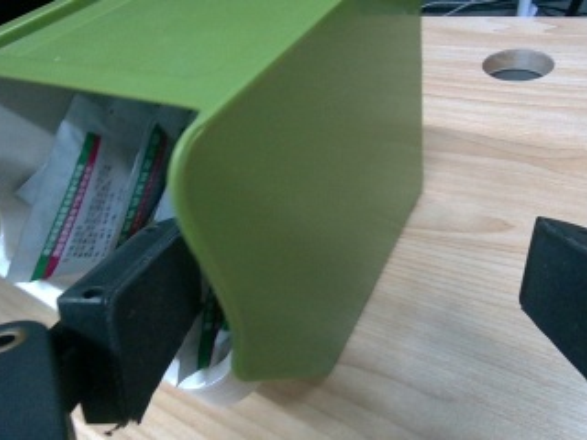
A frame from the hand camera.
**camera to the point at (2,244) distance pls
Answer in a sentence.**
It's about 6.5in away.

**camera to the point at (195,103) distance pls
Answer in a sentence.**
It's about 3.1in away.

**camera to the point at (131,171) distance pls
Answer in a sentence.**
It's about 6.7in away.

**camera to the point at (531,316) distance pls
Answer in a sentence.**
It's about 3.5in away.

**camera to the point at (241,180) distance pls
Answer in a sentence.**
It's about 3.4in away.

